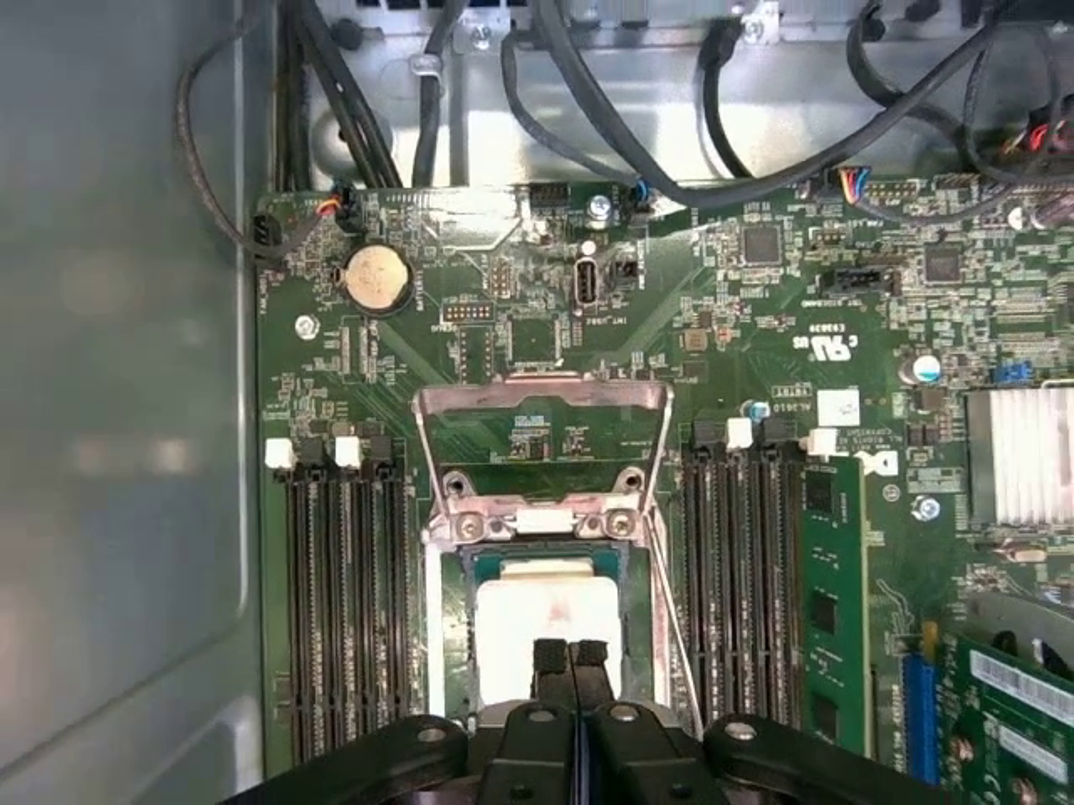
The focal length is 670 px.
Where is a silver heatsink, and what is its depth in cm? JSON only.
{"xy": [1019, 426], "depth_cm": 20.2}
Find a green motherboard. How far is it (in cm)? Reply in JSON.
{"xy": [777, 353], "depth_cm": 21.1}
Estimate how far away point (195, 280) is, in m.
0.181
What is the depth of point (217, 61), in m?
0.192
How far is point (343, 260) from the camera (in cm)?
20.7
